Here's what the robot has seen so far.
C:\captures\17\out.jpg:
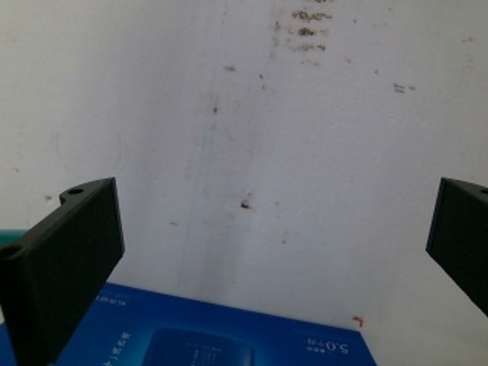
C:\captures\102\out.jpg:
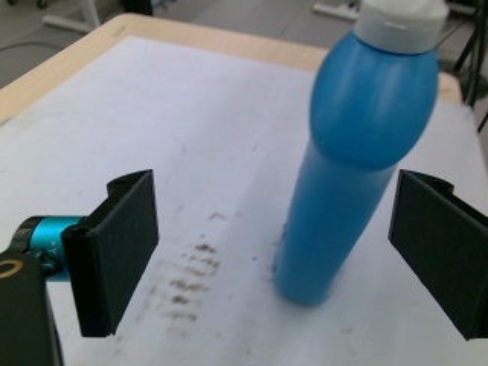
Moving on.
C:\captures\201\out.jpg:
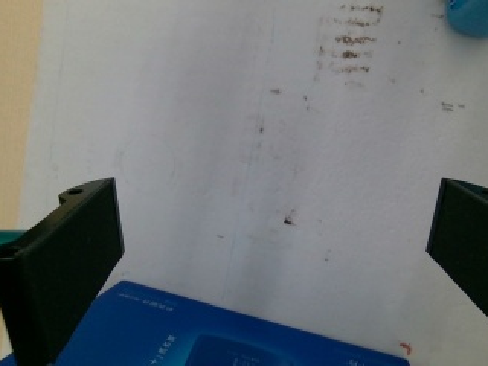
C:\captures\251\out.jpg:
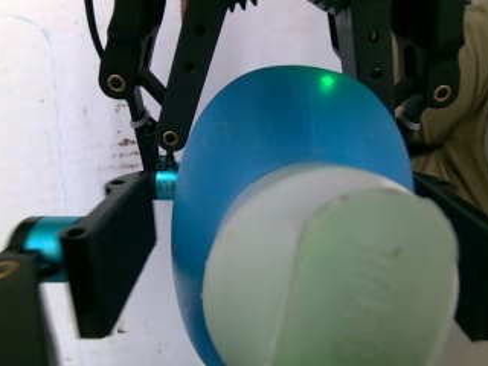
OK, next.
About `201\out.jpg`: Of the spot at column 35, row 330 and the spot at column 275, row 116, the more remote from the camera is the spot at column 275, row 116.
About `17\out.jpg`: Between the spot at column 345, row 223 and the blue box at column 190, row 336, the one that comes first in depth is the blue box at column 190, row 336.
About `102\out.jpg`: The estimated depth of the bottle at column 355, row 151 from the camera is 130mm.
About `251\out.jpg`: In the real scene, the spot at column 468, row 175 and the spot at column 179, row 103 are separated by 464mm, point to point.
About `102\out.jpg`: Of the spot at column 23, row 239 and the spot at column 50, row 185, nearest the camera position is the spot at column 23, row 239.
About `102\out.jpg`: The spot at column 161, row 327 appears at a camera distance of 219mm.
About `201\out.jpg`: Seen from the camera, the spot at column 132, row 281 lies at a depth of 291mm.
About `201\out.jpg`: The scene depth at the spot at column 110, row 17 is 276mm.
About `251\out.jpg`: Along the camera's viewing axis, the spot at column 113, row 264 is 78mm out.
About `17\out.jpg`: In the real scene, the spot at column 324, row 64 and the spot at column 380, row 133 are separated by 67mm, point to point.
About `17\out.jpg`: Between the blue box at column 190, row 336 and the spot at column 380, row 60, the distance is 237mm.
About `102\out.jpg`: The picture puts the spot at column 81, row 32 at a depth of 1947mm.
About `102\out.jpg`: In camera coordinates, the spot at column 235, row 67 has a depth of 460mm.
